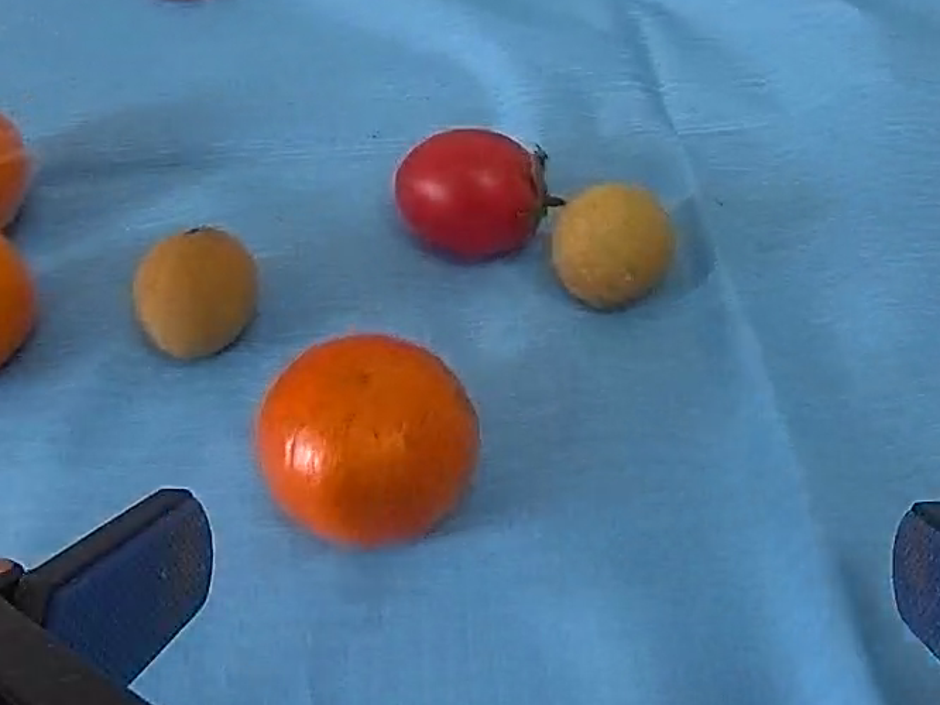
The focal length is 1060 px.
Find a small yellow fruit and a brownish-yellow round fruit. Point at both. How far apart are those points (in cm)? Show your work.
Small yellow fruit: pixel (607, 243), depth ≈ 22.2 cm
Brownish-yellow round fruit: pixel (192, 281), depth ≈ 20.8 cm
Offset in the image plane ≈ 8.5 cm
Depth offset = 22.2 − 20.8 = 1.4 cm
Straight-line distance = √(offset in the image plane² + depth offset²) = √(8.5² + 1.4²) = 8.6 cm
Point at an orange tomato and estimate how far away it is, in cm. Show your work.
Pixel: (364, 428)
Edges: (269, 391), (465, 489)
Apparent size = √((465 − 269)² + (489 − 391)²) = 219 px
Physical size ≈ 3.7 cm
Distance from the camera = focal length × physical size ÷ apparent size = 1060 × 3.7 ÷ 219 = 17.9 cm
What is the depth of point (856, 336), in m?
0.215
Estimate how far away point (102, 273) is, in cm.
23.3
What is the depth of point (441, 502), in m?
0.177
